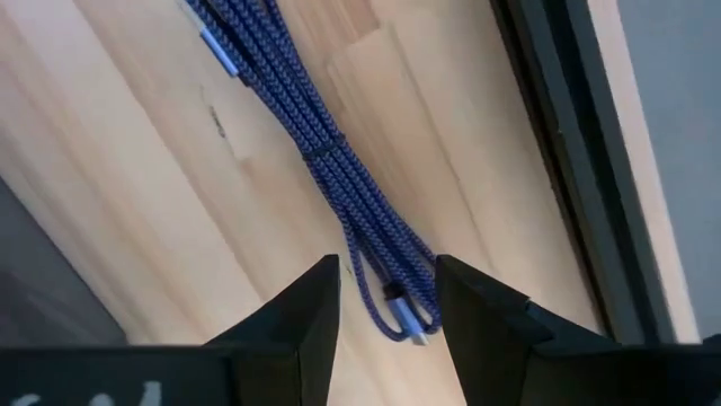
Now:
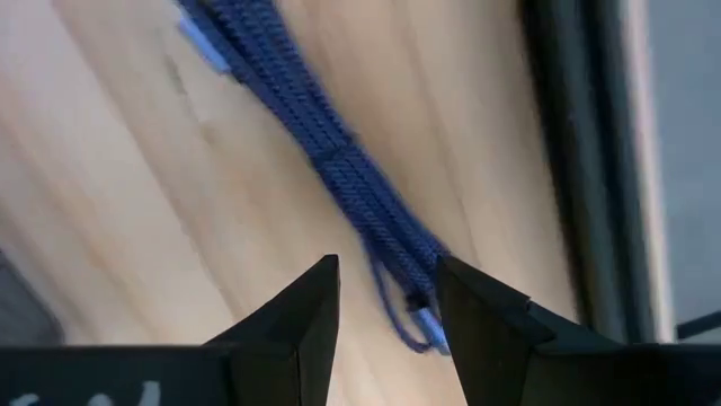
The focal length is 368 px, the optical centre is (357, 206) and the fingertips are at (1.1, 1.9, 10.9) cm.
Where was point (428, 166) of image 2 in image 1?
[433, 175]
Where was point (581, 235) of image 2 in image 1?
[586, 239]
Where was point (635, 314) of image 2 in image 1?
[649, 313]
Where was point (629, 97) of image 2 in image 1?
[609, 99]
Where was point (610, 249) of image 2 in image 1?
[614, 250]
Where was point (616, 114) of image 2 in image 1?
[600, 118]
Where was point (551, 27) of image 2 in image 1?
[529, 39]
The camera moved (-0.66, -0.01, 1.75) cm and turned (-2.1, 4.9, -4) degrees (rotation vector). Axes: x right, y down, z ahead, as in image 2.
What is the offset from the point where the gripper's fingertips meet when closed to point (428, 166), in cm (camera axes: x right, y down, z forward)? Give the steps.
Match in image 1: (433, 175)
Lens distortion: small
Corrected for the turn = (433, 175) rotated by (2.1, -4.9, 4) degrees = (403, 166)
Disparity in x = 403 - 428 = -25 px
Pixels from centre = 403 - 357 = 46 px
Depth = (focal length × move right - pixels from centre × move ahead) / disparity = (368 × (-0.66) - 46 × 1.75) / (-25) = (-242.88 - 80.5) / (-25) = -323.38 / (-25) = 12.9 cm
Right of the camera = (x - centre x) × depth / focal length = (428 - 357) × 12.9 / 368 = 2.5 cm
Down from the camera = (y - centre y) × depth / focal length = (166 - 206) × 12.9 / 368 = -1.4 cm
Offset = (right, down, depth) - fingertips = (2.5, -1.4, 12.9) - (1.1, 1.9, 10.9) = (1.4, -3.3, 2.0) cm
Between the fingers? no
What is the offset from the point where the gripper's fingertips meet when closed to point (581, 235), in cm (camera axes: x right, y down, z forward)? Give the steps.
Match in image 1: (586, 239)
Lens distortion: small
Corrected for the turn = (586, 239) rotated by (2.1, -4.9, 4) degrees = (542, 238)
Disparity in x = 542 - 581 = -39 px
Pixels from centre = 542 - 357 = 185 px
Depth = (focal length × move right - pixels from centre × move ahead) / disparity = (368 × (-0.66) - 185 × 1.75) / (-39) = (-242.88 - 323.75) / (-39) = -566.63 / (-39) = 14.5 cm
Right of the camera ≈ 9.0 cm
Down from the camera ≈ 1.1 cm
Offset = (right, down, depth) - fingertips = (9.0, 1.1, 14.5) - (1.1, 1.9, 10.9) = (7.9, -0.8, 3.6) cm
Between the fingers? no
